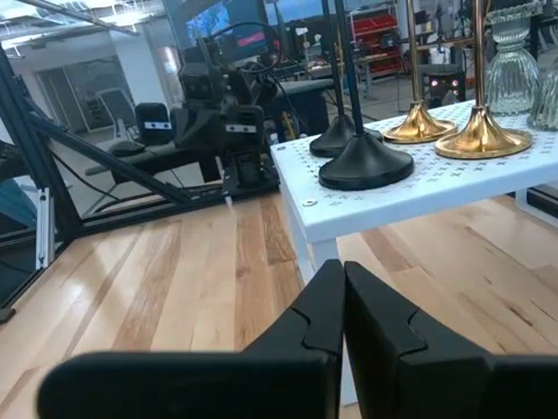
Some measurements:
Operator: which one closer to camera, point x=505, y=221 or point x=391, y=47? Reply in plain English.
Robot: Comparing point x=505, y=221 with point x=391, y=47, the nearer to the camera is point x=505, y=221.
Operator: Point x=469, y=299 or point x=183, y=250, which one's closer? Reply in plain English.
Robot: Between point x=183, y=250 and point x=469, y=299, the one more in the foreground is point x=469, y=299.
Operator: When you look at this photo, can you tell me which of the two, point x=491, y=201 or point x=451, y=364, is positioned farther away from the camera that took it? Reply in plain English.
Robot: For point x=491, y=201 versus point x=451, y=364, the deeper object is point x=491, y=201.
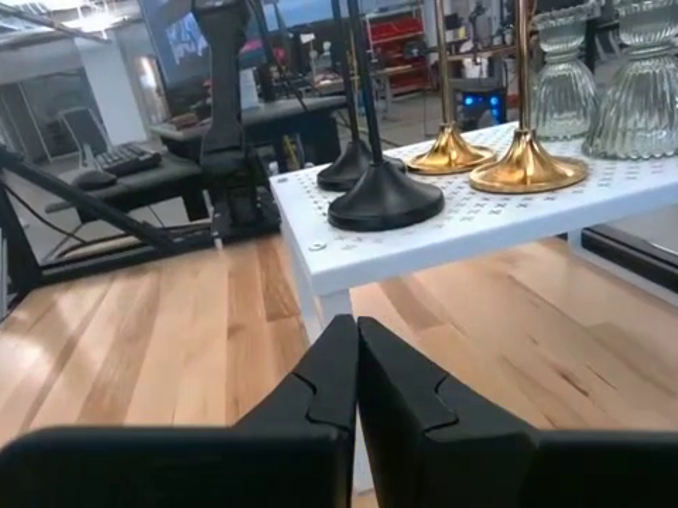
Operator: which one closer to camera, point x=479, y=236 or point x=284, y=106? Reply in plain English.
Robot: Comparing point x=479, y=236 with point x=284, y=106, the nearer to the camera is point x=479, y=236.
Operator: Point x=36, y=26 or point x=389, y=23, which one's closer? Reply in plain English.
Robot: Between point x=389, y=23 and point x=36, y=26, the one more in the foreground is point x=36, y=26.
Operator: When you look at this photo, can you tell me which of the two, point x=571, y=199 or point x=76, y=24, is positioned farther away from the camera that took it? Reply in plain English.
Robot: For point x=571, y=199 versus point x=76, y=24, the deeper object is point x=76, y=24.
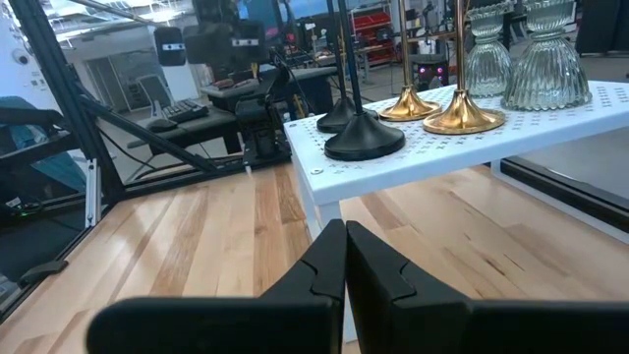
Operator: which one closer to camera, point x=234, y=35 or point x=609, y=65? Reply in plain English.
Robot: Comparing point x=234, y=35 with point x=609, y=65, the nearer to the camera is point x=234, y=35.
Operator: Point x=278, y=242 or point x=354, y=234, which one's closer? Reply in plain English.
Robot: Between point x=354, y=234 and point x=278, y=242, the one more in the foreground is point x=354, y=234.
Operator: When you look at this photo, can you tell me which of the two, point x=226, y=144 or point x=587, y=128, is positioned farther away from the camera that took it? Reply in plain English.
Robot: For point x=226, y=144 versus point x=587, y=128, the deeper object is point x=226, y=144.
